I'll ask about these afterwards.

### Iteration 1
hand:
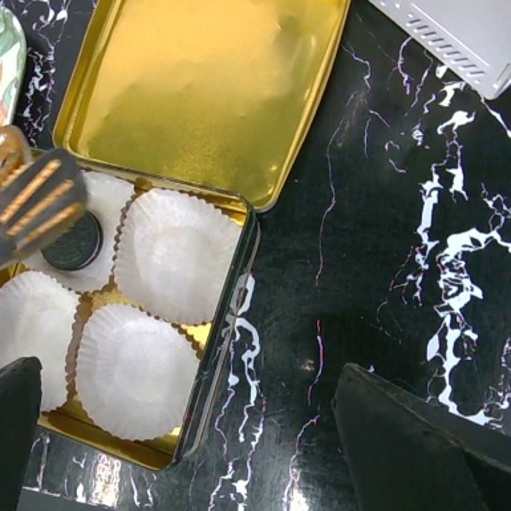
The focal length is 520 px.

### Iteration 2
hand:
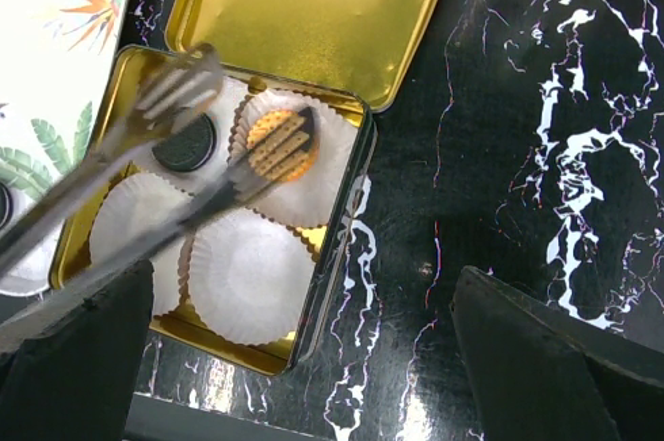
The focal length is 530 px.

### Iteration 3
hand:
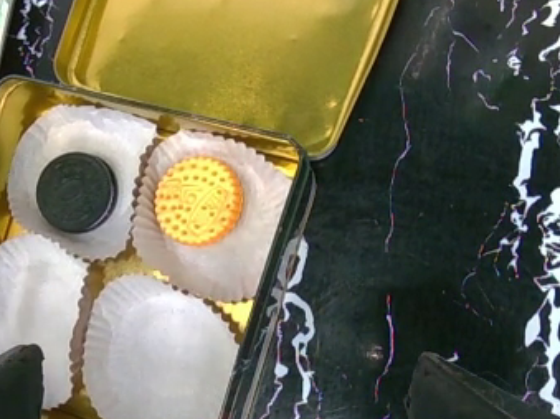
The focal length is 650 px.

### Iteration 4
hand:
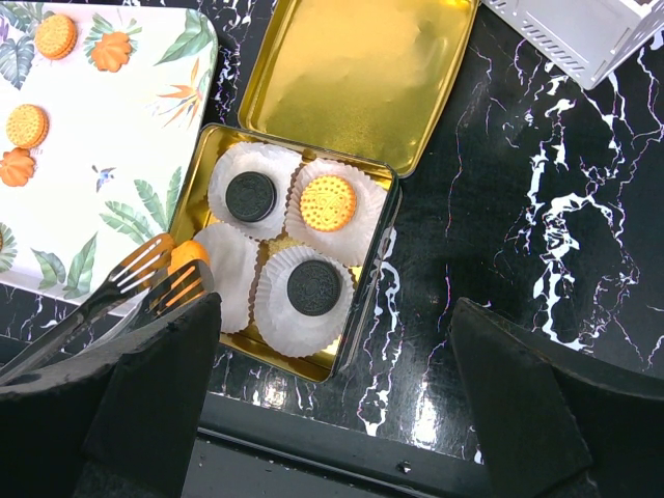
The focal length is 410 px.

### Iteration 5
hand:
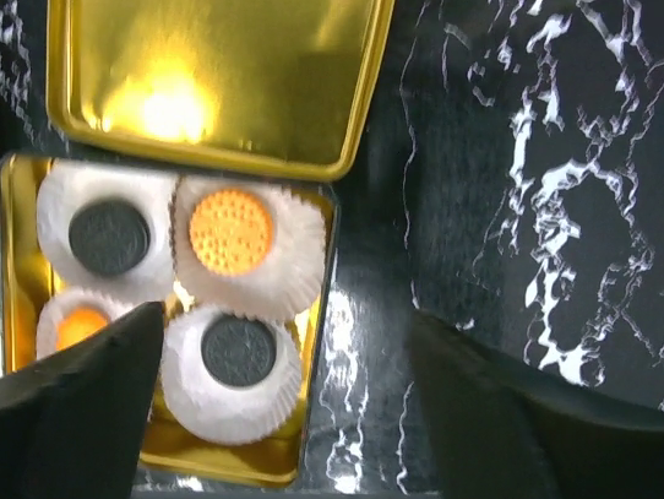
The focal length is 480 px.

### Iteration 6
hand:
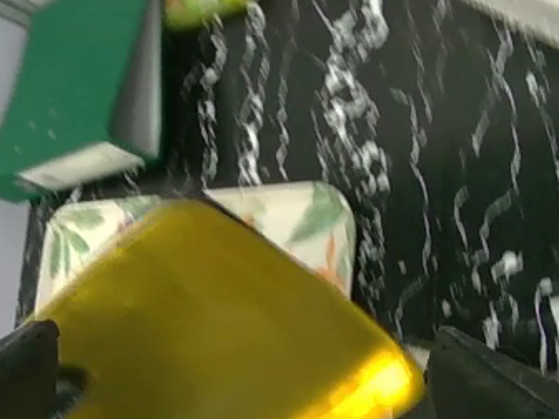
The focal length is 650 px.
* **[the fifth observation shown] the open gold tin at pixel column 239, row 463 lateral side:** Left
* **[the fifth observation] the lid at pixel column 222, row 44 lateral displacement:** Left 3 centimeters
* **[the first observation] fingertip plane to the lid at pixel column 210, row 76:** 28 centimeters
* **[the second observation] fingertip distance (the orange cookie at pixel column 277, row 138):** 20 centimeters
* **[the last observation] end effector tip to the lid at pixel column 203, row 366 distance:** 16 centimeters
